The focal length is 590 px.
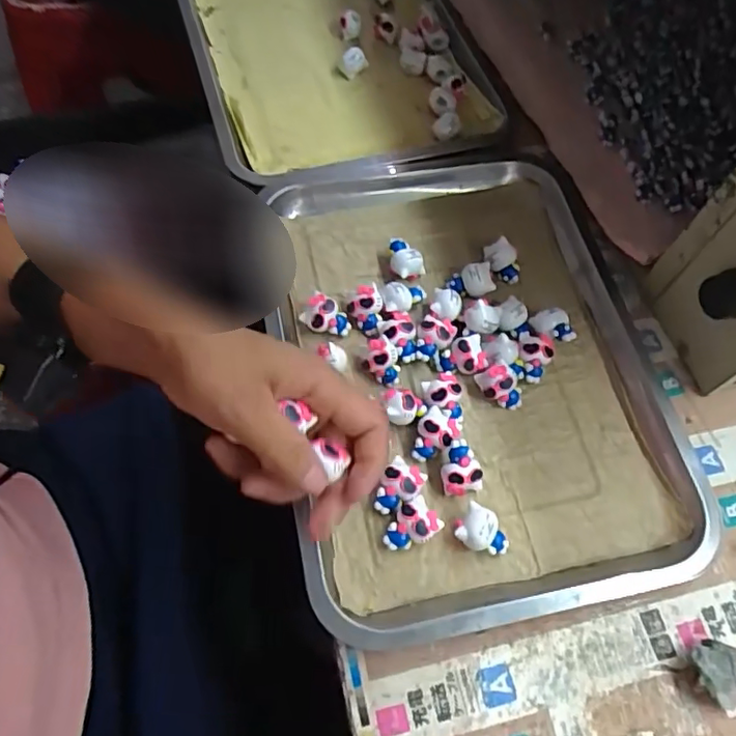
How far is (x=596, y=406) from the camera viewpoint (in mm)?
420

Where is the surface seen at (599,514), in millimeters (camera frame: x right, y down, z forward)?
(150, 95, 384)

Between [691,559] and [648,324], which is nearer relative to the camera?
[691,559]

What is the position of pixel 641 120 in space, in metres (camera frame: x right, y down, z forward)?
(0.248, -0.224, 0.540)

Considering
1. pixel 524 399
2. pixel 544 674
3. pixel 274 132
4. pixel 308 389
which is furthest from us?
pixel 274 132

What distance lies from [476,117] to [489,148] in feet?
0.181

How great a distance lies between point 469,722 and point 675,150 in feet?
1.568

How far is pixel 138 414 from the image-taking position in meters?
0.524

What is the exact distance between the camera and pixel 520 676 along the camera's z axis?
0.342m

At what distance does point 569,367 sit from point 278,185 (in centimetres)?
26.7

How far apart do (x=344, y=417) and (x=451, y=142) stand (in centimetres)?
32.1

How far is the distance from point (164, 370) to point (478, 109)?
398mm

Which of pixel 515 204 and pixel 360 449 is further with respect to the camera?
pixel 515 204

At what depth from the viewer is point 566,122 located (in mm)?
556

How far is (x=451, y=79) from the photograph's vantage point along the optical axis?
552 millimetres

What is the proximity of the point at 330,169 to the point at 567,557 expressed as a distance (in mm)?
344

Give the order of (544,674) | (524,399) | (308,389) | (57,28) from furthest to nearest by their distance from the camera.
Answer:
(57,28)
(524,399)
(544,674)
(308,389)

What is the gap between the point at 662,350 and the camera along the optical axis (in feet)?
1.465

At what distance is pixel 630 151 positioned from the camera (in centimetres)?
51.7

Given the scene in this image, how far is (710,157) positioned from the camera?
52.2cm

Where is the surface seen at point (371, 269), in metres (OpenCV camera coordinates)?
(0.003, -0.077, 0.465)

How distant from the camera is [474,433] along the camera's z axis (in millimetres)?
404

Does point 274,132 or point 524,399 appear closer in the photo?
point 524,399
